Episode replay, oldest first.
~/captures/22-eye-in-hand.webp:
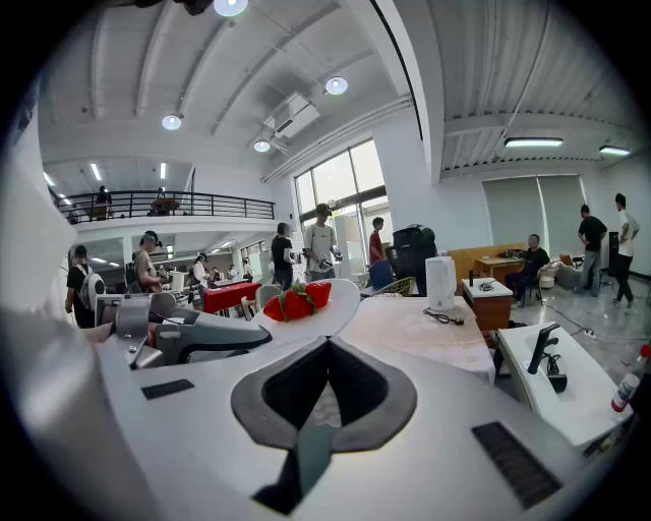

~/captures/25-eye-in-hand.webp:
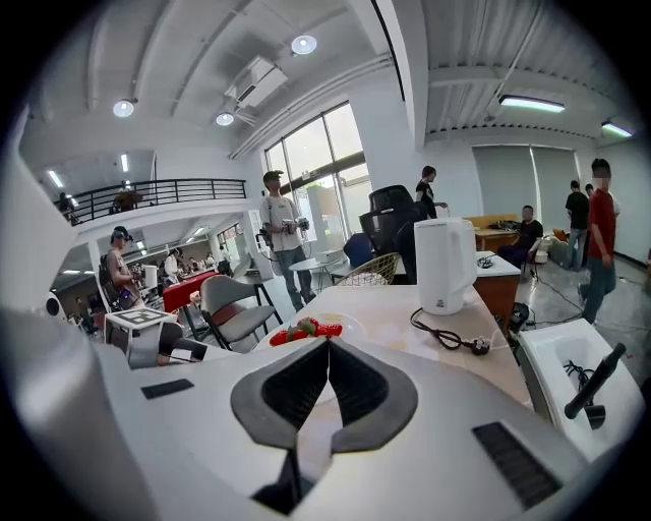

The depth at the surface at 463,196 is 2.51 metres.
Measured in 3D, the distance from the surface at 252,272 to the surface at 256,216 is 1.74 metres.
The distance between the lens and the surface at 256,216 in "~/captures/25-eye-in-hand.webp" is 3.92 metres.
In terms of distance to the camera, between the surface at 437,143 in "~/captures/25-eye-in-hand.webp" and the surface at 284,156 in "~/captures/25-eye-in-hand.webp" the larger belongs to the surface at 284,156 in "~/captures/25-eye-in-hand.webp".
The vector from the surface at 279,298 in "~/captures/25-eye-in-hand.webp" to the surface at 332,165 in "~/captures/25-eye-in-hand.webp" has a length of 3.85 metres.
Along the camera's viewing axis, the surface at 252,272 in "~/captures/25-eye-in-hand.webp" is 4.51 metres out.
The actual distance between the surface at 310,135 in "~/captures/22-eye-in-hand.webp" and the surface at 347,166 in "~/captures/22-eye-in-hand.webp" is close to 1.76 metres.
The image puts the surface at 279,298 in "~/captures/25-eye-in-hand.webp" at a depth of 2.59 metres.
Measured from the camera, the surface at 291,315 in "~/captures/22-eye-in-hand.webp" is 0.19 metres away.
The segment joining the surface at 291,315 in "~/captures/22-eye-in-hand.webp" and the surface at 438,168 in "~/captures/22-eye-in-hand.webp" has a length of 3.74 metres.
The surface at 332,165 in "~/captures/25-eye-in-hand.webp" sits 4.00 metres from the camera.
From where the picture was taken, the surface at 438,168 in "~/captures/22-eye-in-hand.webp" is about 2.41 metres away.
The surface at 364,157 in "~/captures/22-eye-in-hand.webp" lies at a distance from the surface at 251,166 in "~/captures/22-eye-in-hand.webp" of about 4.60 metres.
